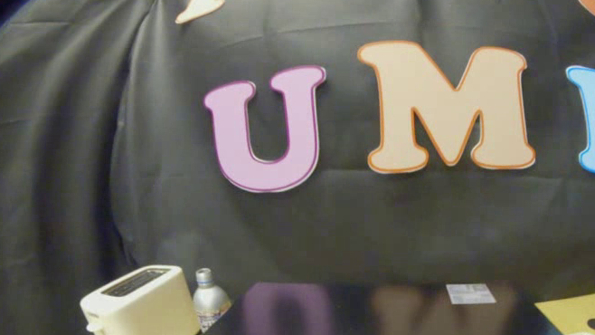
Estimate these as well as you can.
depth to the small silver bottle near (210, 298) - 15.8 in
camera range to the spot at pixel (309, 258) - 24.2 in
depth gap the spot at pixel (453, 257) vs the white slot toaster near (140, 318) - 5.6 in
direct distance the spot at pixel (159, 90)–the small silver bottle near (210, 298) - 25.6 in
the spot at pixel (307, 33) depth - 24.6 in
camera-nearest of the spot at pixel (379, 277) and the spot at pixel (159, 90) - The spot at pixel (379, 277)
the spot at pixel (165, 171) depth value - 28.8 in
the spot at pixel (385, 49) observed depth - 22.2 in
